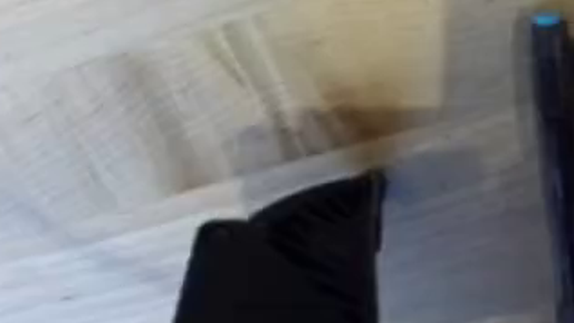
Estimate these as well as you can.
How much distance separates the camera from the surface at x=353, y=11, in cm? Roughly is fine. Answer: roughly 19 cm
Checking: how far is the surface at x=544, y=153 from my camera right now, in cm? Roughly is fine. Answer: roughly 19 cm
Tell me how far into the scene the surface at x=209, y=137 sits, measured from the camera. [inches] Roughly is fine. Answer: roughly 8 in
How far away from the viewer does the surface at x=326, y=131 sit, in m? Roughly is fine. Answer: roughly 0.20 m
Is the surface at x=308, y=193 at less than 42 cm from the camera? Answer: yes
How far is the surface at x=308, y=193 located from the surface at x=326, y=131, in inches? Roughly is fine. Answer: roughly 1 in
